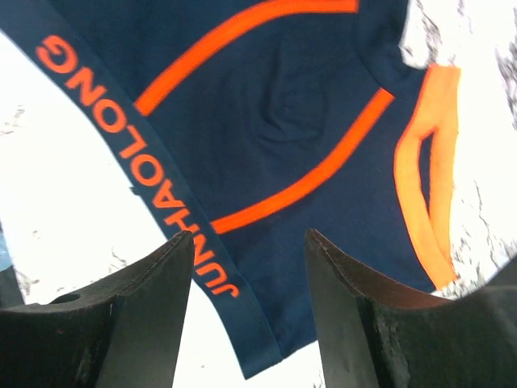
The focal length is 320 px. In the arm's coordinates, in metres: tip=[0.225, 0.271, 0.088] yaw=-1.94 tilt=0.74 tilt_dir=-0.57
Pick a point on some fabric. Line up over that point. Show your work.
Fabric: at (280, 120)
Going straight down, the gripper lands at: (233, 209)
Gap right in the image: about 0.033 m
Gap up in the image: about 0.060 m
Image right, in the arm's axes = (cos(yaw), sin(yaw)) = (cos(-1.94), sin(-1.94)) = (-0.361, -0.933)
Image up, in the arm's axes = (-sin(yaw), cos(yaw)) = (0.933, -0.361)
Move = gap right * image right + gap up * image up = 0.033 * (-0.361, -0.933) + 0.060 * (0.933, -0.361) = (0.044, -0.052) m
Goal = tip + move = (0.225, 0.271) + (0.044, -0.052) = (0.269, 0.219) m
Distance to move = sqrt(0.044^2 + (-0.052)^2) = 0.068 m
Lined up before the move (within 0.02 m)? 0.068 >= 0.02, so no
